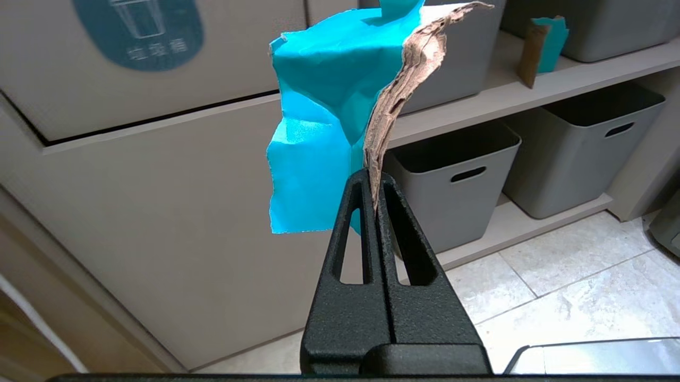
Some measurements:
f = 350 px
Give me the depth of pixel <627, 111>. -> roughly 813 mm
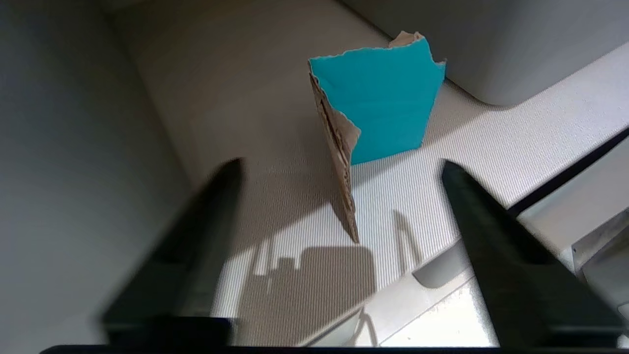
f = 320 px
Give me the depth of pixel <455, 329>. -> roughly 576 mm
